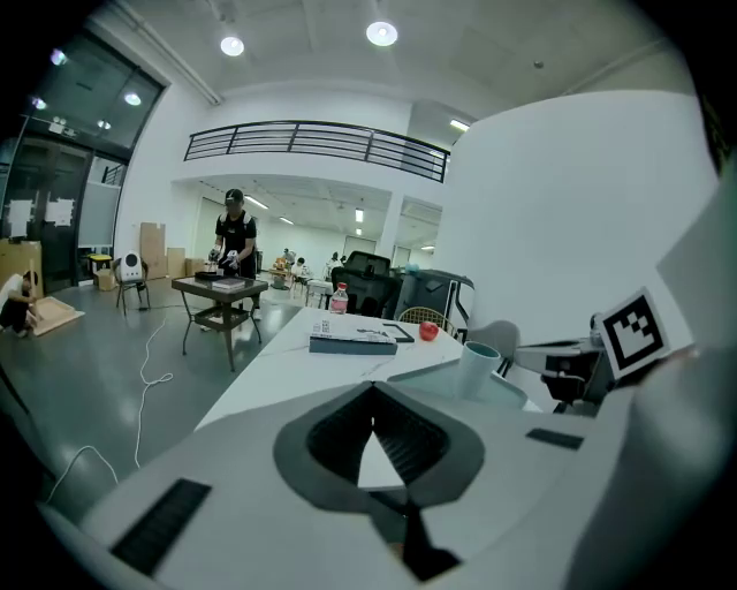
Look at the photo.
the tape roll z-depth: No tape roll in this image.
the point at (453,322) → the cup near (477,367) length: 1.34 metres.
